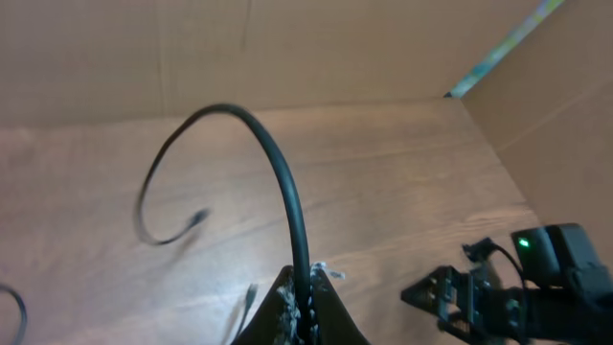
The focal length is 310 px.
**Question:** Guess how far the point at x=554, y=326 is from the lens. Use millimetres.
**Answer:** Roughly 332 millimetres

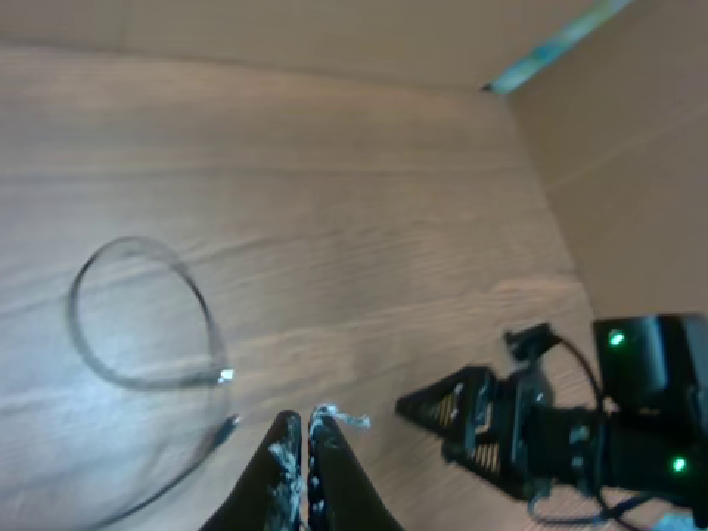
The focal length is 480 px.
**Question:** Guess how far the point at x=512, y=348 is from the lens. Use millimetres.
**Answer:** Roughly 442 millimetres

